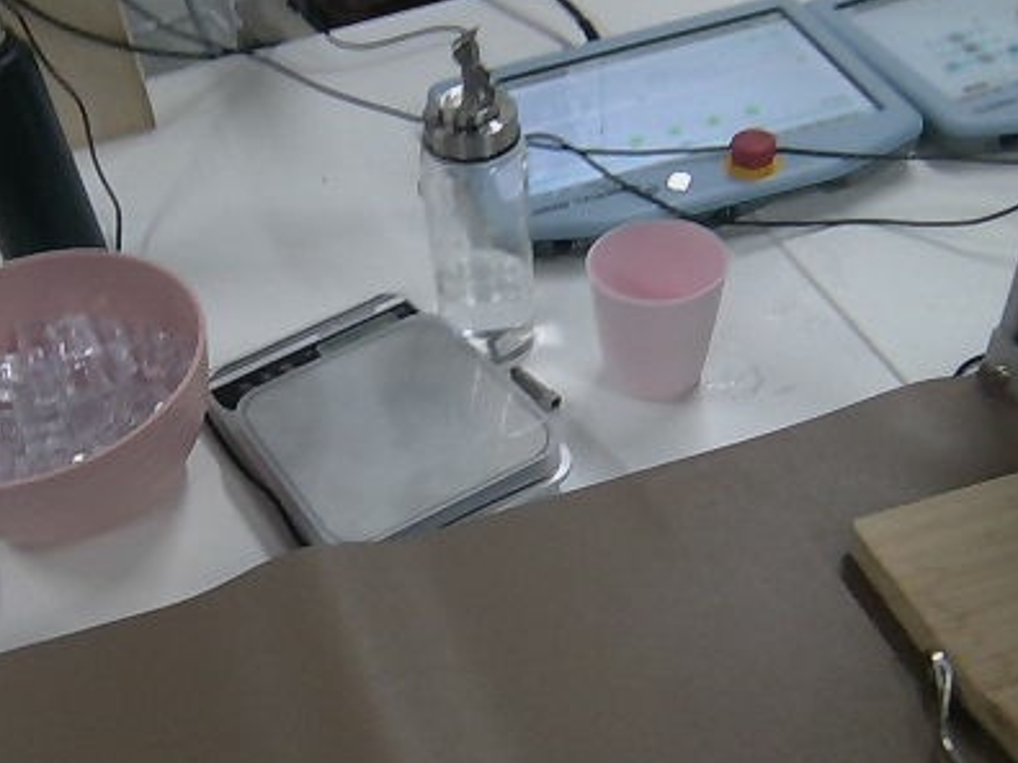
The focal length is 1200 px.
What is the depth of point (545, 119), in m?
0.87
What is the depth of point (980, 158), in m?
0.79
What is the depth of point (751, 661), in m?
0.45
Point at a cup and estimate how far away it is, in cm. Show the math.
Location: (658, 271)
Endpoints: (657, 220), (657, 398)
Apparent size = 398 − 220 = 178 px
Actual size ≈ 10.0 cm
Distance = focal length × actual size / apparent size = 1200 × 10.0 / 178 = 67.4 cm
